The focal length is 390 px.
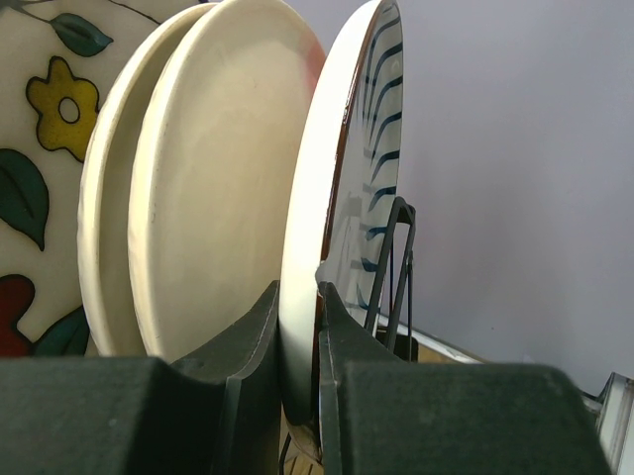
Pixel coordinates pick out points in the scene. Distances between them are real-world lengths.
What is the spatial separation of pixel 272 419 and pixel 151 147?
3.06 inches

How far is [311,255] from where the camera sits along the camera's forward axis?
0.320 ft

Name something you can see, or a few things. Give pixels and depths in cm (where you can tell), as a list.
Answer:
- floral plate [40, 148]: 12.7 cm
- rack wire [401, 280]

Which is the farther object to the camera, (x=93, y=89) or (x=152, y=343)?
(x=93, y=89)

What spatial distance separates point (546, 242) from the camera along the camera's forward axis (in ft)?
1.213

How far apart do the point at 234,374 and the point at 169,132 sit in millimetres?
71

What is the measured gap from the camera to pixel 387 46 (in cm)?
18.0

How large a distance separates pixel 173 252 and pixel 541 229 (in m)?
0.361

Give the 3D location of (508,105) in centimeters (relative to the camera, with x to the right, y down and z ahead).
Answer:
(15.9, -11.5, 32.4)

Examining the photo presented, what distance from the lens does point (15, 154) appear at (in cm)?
11.9

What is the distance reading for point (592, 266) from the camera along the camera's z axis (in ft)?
1.166

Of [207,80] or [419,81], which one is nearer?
[207,80]

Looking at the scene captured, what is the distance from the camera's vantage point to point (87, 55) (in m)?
0.144

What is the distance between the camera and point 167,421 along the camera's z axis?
0.041m

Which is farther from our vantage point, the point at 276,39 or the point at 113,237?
the point at 276,39

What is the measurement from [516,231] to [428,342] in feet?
0.611

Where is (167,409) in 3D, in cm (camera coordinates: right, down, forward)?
(-1.6, 1.8, 4.1)

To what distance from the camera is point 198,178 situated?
114 millimetres
